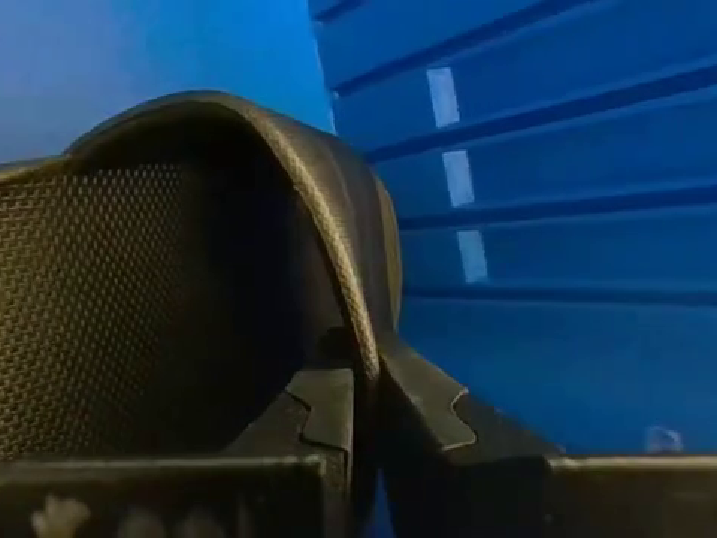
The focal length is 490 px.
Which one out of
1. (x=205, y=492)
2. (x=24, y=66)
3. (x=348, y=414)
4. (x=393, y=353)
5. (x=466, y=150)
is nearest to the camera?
(x=205, y=492)

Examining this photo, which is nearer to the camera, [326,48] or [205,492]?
[205,492]

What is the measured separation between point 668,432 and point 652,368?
2.0 cm

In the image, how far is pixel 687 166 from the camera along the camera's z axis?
0.14m

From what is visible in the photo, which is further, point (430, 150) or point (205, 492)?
point (430, 150)

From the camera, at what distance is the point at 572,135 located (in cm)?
15.0

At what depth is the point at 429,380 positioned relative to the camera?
8.1cm

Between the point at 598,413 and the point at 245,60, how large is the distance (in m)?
0.17

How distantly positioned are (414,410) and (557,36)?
12.5 cm

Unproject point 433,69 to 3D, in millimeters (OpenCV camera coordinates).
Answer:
(26, -69, 171)

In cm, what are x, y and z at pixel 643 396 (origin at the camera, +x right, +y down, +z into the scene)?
(8.7, 3.9, 15.5)

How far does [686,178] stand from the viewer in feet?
0.45

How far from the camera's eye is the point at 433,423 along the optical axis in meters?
0.07

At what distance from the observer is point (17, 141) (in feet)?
0.40

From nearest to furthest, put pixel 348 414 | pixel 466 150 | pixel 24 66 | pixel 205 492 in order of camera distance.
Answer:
pixel 205 492
pixel 348 414
pixel 24 66
pixel 466 150

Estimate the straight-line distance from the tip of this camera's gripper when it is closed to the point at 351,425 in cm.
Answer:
4.3

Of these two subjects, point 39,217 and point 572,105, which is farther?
point 572,105

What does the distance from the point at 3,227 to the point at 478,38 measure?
146mm

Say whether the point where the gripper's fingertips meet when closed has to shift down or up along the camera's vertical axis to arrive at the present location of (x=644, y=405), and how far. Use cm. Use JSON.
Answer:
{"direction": "down", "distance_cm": 2.4}

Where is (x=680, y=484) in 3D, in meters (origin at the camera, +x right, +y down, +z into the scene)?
(0.024, 0.016, 0.038)

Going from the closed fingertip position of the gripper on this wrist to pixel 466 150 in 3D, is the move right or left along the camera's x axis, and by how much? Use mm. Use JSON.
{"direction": "right", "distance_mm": 34}

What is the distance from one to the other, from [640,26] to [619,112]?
0.072 feet

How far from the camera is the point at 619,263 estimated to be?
5.93 inches

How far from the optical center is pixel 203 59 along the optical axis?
0.534ft

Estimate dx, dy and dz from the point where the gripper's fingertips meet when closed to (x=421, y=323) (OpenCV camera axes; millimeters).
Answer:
(23, 4, 93)

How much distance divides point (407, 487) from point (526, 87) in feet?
0.42

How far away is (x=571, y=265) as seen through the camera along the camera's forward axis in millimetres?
160
